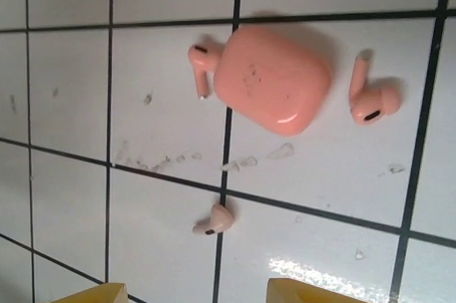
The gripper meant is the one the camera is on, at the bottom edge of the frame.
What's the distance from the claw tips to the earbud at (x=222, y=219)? ~14.4 centimetres.
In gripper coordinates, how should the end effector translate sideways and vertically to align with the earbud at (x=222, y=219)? 1.8 centimetres to the right / 6.6 centimetres down.
